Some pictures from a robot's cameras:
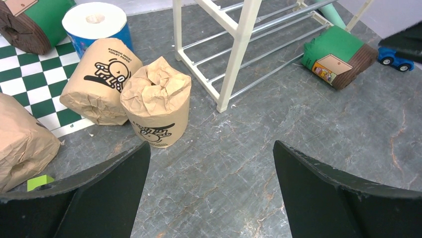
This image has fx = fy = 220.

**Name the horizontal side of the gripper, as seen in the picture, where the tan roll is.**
left

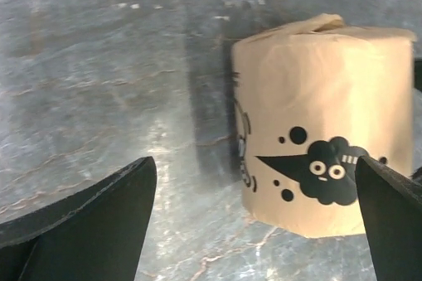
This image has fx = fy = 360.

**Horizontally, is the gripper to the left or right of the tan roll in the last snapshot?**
left

